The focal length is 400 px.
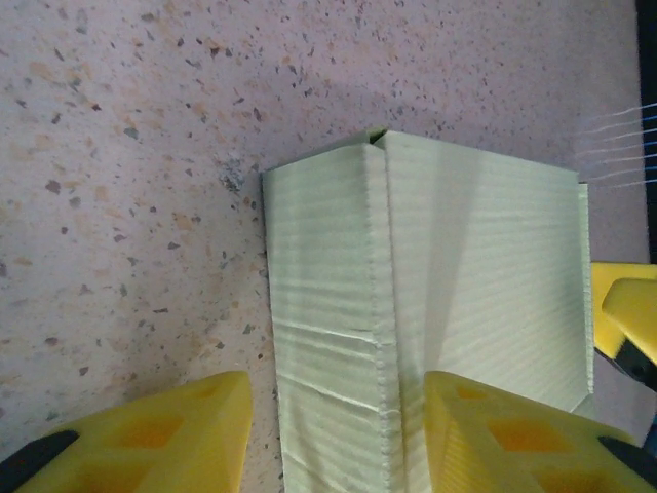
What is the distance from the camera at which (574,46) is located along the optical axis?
33.3cm

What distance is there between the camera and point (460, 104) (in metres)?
0.192

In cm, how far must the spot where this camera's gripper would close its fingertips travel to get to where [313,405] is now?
0.7

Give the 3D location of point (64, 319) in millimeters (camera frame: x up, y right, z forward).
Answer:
(-15, -52, 78)

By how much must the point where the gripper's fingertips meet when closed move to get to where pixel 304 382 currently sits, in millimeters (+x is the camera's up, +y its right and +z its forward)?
(1, -7, 5)

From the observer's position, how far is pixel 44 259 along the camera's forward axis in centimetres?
7.6

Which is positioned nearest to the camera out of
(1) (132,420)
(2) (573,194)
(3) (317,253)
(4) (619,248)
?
(1) (132,420)

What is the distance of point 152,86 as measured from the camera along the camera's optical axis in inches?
3.61

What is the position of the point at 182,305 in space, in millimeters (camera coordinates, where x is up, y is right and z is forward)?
(-14, -35, 95)

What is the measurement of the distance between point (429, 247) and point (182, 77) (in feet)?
0.238

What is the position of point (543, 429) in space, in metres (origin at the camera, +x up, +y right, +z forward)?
(-0.031, 0.037, 0.067)

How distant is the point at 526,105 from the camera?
0.252m

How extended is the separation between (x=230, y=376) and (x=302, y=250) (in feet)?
0.105

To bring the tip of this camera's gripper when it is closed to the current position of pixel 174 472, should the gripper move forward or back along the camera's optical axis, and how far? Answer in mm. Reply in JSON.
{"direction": "back", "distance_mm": 39}

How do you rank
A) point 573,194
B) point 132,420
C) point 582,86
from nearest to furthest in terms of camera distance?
point 132,420 → point 573,194 → point 582,86

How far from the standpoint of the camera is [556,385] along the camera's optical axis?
0.511 feet

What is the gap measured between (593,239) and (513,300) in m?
0.286

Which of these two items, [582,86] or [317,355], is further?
[582,86]

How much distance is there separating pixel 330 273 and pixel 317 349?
0.019 meters

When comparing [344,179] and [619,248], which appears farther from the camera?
[619,248]

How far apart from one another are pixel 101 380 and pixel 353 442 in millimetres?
55

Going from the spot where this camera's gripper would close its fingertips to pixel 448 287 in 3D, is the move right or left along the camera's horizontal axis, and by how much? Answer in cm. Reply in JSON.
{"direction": "right", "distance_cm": 2.9}

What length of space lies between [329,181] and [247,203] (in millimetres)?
31

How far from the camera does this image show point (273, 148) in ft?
0.376

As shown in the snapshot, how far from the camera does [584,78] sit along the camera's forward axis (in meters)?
0.352

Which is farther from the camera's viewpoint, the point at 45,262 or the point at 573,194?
the point at 573,194

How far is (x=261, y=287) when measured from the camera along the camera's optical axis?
110 mm
